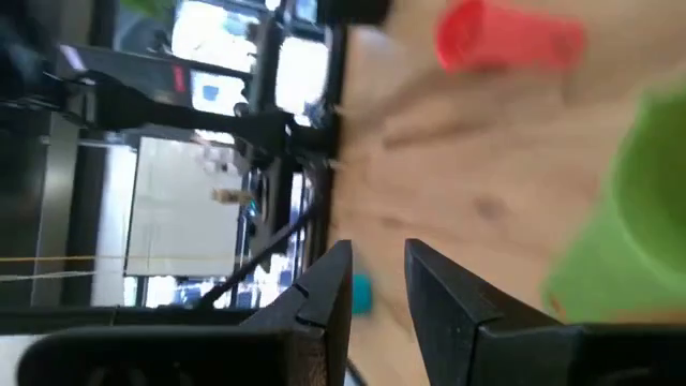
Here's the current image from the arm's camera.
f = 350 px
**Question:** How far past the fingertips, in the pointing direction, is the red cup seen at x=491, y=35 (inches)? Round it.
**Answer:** 8 inches

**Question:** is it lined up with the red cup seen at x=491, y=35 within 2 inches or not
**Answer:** No

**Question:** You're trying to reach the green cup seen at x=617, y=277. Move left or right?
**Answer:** Right

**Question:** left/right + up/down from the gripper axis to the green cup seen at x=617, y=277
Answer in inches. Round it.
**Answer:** Right: 5 inches / down: 2 inches

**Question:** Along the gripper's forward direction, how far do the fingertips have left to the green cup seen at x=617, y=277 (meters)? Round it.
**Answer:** 0.06 meters

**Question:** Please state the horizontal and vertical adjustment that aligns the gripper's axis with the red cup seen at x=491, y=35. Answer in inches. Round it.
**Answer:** Right: 4 inches / up: 3 inches

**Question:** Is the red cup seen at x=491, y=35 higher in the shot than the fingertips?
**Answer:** Yes

